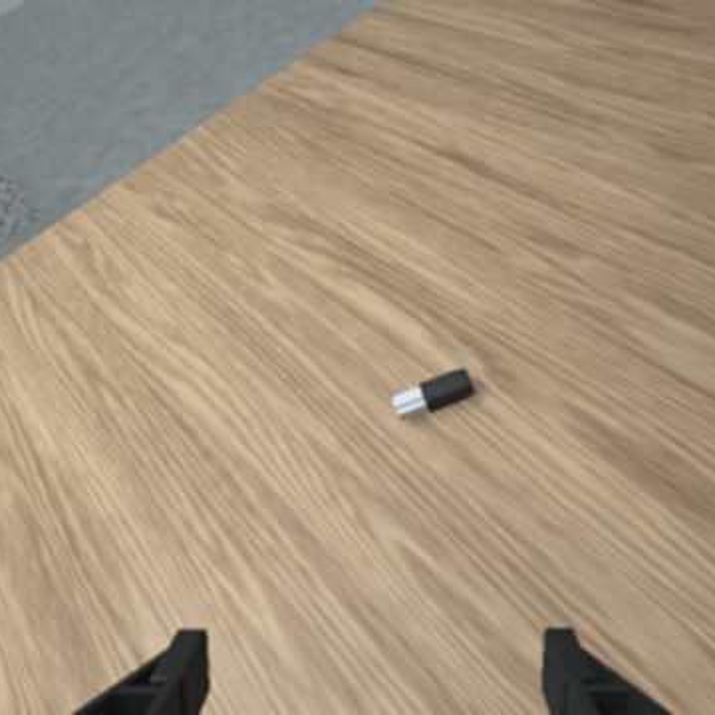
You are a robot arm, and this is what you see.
**Distance and direction, both horizontal and vertical, from the gripper's aim to the plug (cm)?**
right by 2.5 cm, up by 0.3 cm

**Am I to the right of point column 145, row 306, meaning I should slide left? (yes/no)**
yes

**Lateral offset direction of point column 4, row 364 relative to the TCP: left or right?**
left

